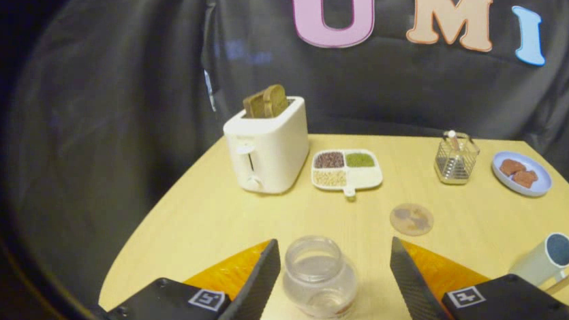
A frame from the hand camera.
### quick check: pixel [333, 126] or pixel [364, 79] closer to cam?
Pixel [364, 79]

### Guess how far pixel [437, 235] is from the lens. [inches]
About 11.3 inches

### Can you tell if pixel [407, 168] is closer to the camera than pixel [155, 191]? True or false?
True

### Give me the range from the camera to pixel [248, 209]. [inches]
About 16.8 inches

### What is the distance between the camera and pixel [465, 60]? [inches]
About 19.3 inches

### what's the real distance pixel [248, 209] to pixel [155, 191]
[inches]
About 15.9 inches

